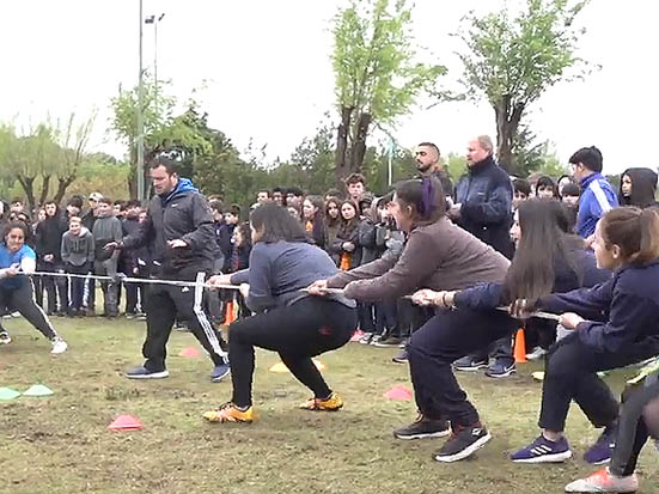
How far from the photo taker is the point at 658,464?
18.3 ft

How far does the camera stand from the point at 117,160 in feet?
167

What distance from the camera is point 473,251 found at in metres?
6.07

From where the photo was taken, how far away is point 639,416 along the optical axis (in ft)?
14.8

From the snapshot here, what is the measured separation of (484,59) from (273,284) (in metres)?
24.7

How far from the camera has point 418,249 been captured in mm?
6035

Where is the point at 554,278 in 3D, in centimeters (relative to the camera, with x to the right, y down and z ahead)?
(129, 18, 570)

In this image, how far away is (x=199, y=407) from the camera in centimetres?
761

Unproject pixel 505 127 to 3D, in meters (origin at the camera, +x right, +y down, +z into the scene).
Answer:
(5.49, -3.73, 31.19)

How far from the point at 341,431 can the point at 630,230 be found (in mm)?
2882

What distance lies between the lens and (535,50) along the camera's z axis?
29457 millimetres

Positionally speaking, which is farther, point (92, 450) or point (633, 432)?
point (92, 450)

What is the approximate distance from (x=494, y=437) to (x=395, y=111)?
28.3 metres

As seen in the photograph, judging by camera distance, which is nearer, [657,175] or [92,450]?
[92,450]

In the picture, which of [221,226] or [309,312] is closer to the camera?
[309,312]

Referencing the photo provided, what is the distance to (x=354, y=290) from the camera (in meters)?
6.35

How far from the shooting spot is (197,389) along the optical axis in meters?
8.42

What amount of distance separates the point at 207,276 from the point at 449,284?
3847 millimetres

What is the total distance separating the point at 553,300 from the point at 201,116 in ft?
127

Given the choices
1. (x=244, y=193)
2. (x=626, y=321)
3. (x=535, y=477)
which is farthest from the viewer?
(x=244, y=193)

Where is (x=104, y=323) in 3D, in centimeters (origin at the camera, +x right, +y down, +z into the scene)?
(-305, 104, 1385)

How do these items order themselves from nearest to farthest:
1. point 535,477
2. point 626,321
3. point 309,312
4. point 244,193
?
point 626,321 → point 535,477 → point 309,312 → point 244,193

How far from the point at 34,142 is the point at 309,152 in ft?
61.6
